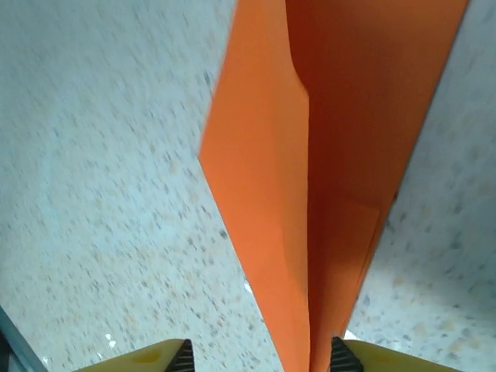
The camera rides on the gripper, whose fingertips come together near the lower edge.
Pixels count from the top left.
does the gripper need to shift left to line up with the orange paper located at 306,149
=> no
